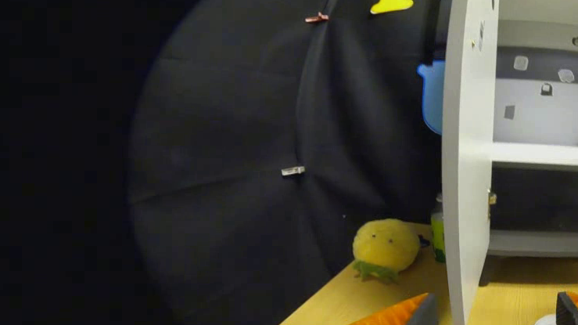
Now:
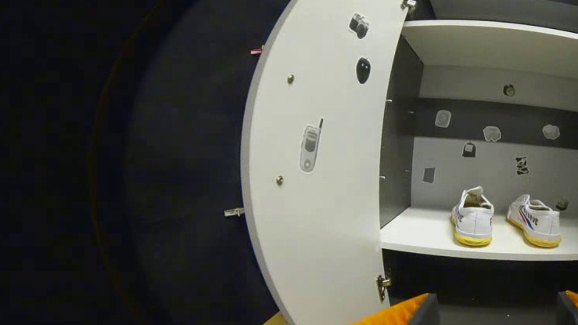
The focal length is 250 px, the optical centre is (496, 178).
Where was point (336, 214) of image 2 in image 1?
[481, 109]
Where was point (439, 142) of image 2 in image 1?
[518, 82]
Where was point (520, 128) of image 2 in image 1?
out of view
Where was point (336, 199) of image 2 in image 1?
[481, 95]
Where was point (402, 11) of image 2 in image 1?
out of view
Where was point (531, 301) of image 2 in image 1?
out of view
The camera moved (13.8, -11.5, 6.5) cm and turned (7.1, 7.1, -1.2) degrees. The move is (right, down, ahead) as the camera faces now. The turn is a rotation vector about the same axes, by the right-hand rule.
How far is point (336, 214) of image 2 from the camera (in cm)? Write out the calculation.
Match in image 1: (481, 109)
Lens distortion: too large to triangulate
Estimated depth ≈ 25.9 cm
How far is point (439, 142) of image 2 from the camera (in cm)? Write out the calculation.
Match in image 1: (518, 82)
Lens distortion: too large to triangulate
Estimated depth ≈ 64.8 cm
